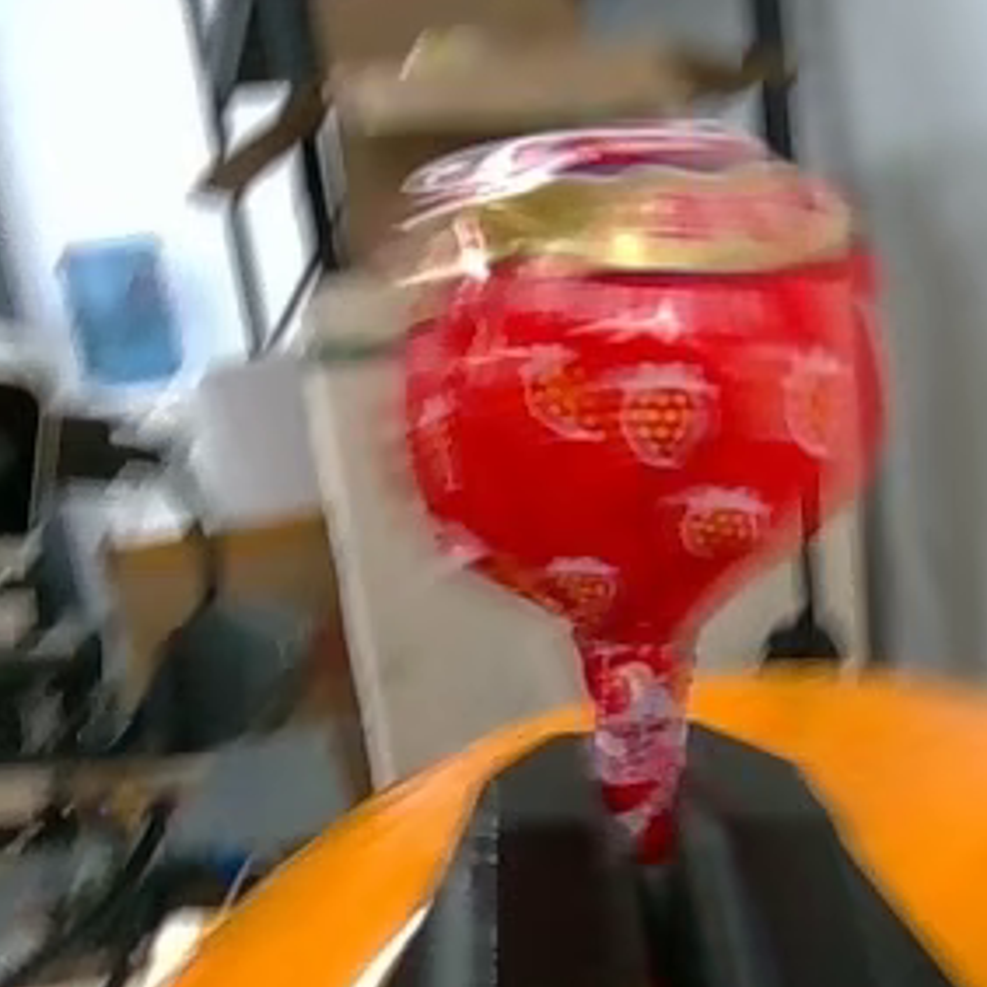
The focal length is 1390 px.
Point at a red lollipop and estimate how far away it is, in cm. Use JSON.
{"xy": [642, 435], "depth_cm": 8.2}
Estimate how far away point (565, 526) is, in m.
0.084
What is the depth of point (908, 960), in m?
0.071
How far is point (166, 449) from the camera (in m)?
0.313
